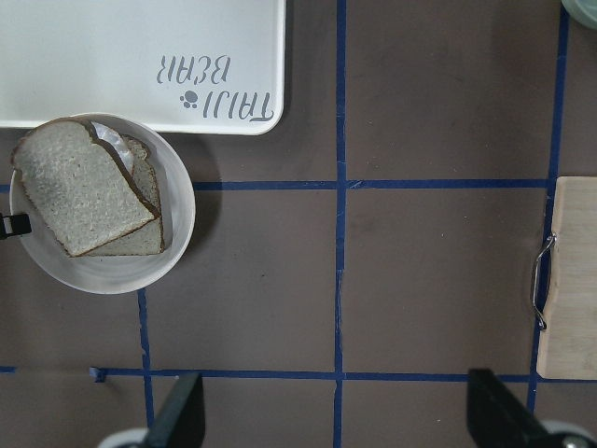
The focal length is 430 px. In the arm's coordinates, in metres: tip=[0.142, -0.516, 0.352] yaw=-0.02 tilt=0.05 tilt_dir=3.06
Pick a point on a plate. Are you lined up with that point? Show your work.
Plate: at (91, 274)
Going straight down, the gripper lands at: (326, 240)
Gap right in the image ≈ -0.276 m
Gap up in the image ≈ -0.034 m
Image right, in the arm's axes = (cos(yaw), sin(yaw)) = (cos(-0.02), sin(-0.02)) = (1.000, -0.020)
Image up, in the arm's axes = (-sin(yaw), cos(yaw)) = (0.020, 1.000)
Move = gap right × image right + gap up × image up = -0.276 × (1.000, -0.020) + (-0.034) × (0.020, 1.000) = (-0.277, -0.028) m
Target = tip + move = (0.142, -0.516) + (-0.277, -0.028) = (-0.135, -0.544) m
Distance to move = √((-0.277)² + (-0.028)²) = 0.278 m
Lined up (within 0.02 m)? 0.278 ≥ 0.02, so no
